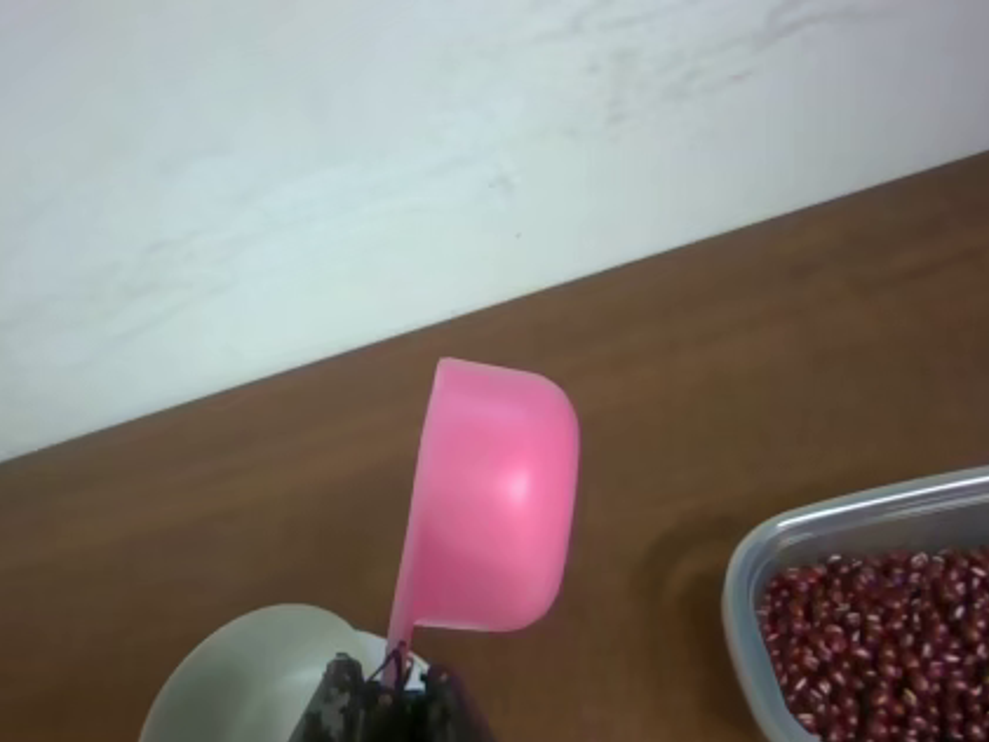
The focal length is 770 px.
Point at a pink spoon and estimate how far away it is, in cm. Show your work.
Pixel: (499, 444)
Edges: (471, 627), (514, 372)
Size in the image = √((514 - 471)² + (627 - 372)²) = 259 px
Physical size ≈ 3.9 cm
Depth = focal length × physical size / size in the image = 770 × 3.9 / 259 = 11.6 cm
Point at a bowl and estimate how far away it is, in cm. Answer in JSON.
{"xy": [985, 506], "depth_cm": 29.9}
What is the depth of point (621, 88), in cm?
50.5
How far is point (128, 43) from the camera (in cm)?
49.1
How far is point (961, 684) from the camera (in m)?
0.271
